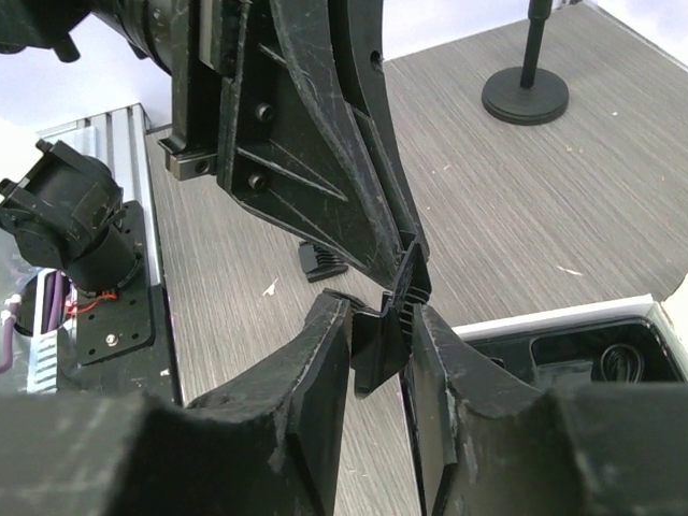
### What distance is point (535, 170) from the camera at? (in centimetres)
It's 51.4 cm away.

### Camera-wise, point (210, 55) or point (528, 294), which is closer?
Going with point (210, 55).

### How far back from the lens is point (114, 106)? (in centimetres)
Looks like 69.7 cm.

